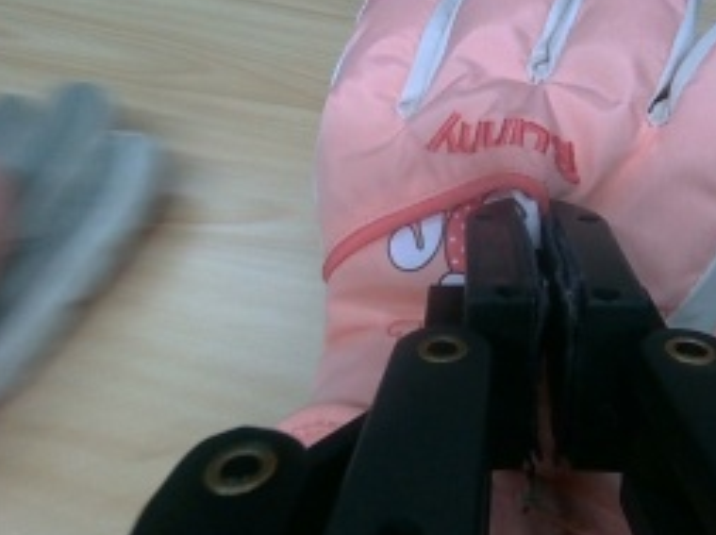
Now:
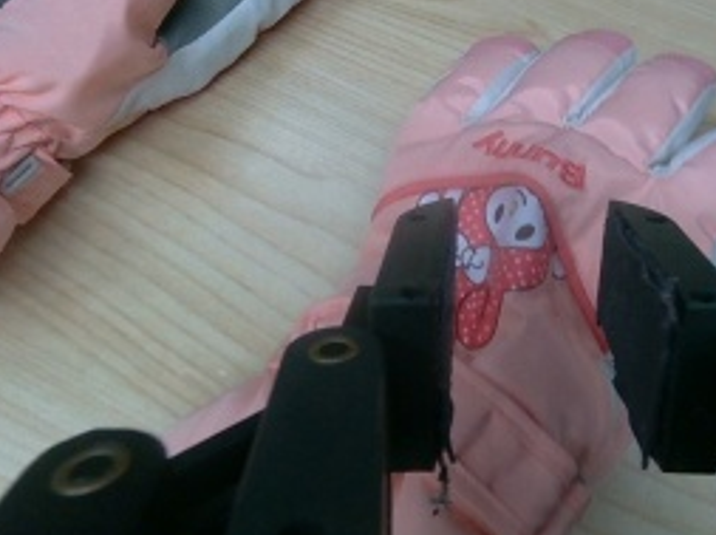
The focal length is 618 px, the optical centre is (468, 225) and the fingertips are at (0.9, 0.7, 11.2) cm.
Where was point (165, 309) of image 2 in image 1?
out of view
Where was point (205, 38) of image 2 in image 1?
[12, 336]
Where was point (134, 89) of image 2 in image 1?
out of view
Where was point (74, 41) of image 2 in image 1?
out of view
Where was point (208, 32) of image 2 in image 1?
[10, 333]
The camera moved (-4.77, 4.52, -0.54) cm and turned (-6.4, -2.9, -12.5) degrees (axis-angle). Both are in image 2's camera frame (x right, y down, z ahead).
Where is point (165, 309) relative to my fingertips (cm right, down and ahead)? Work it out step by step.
In image 1: out of view, so can't triangulate
Estimated depth ≈ 18.4 cm
Right of the camera = (x - centre x) · depth / focal length = (165 - 468) · 18.4 / 618 = -9.0 cm
Down from the camera = (y - centre y) · depth / focal length = (309 - 225) · 18.4 / 618 = 2.5 cm
Offset = (right, down, depth) - fingertips = (-9.0, 2.5, 18.4) - (0.9, 0.7, 11.2) = (-9.9, 1.8, 7.2) cm
Between the fingers? no
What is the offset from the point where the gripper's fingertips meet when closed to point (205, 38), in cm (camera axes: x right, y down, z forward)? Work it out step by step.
In image 1: (12, 336)
Lens distortion: small
Without the rotation = (12, 336) rotated by (6.4, 2.9, 12.5) degrees = (55, 170)
Shift in x = 55 - 205 = -150 px
Pixels from centre = 55 - 468 = -413 px
Depth = (focal length · move right - pixels from centre · move ahead) / shift = (618 · (-4.77) - (-413) · (-0.54)) / (-150) = (-2947.86 - 223.02) / (-150) = -3170.88 / (-150) = 21.1 cm
Right of the camera ≈ -9.1 cm
Down from the camera ≈ -6.5 cm
Offset = (right, down, depth) - fingertips = (-9.1, -6.5, 21.1) - (0.9, 0.7, 11.2) = (-10.0, -7.2, 9.9) cm
Between the fingers? no
